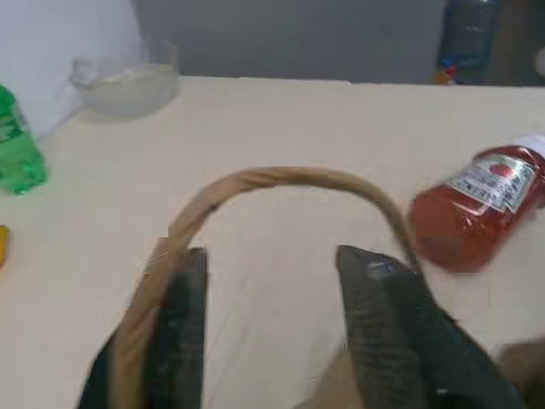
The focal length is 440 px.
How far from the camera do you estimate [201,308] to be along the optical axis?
0.080 meters

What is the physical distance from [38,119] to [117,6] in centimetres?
26.2

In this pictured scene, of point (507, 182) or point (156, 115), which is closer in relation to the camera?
point (507, 182)

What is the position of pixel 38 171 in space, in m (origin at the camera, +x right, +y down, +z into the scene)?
(-0.277, -0.039, 0.500)

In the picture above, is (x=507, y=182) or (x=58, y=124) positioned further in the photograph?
(x=58, y=124)

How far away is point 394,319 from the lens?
7.1 cm

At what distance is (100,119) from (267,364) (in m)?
0.481

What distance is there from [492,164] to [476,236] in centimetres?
7.0

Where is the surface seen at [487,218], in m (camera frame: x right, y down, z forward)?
(0.151, 0.011, 0.320)

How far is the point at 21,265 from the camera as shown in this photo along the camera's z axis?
39.5 cm

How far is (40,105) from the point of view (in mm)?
594

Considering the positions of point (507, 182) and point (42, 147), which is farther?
point (42, 147)

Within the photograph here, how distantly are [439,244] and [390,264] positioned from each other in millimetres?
268

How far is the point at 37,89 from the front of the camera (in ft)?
1.925

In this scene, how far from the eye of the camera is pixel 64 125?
0.627m

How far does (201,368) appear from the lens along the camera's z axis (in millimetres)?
81

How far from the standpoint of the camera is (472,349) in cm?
7.0

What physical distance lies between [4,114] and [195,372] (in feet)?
1.552

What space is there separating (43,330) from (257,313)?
0.563 ft

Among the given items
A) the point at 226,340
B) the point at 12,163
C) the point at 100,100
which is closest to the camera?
the point at 226,340

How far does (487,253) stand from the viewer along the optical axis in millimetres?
324

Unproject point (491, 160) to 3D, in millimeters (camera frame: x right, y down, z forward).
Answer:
(172, -35, 360)

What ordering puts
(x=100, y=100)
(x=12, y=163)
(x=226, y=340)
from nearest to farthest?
1. (x=226, y=340)
2. (x=12, y=163)
3. (x=100, y=100)
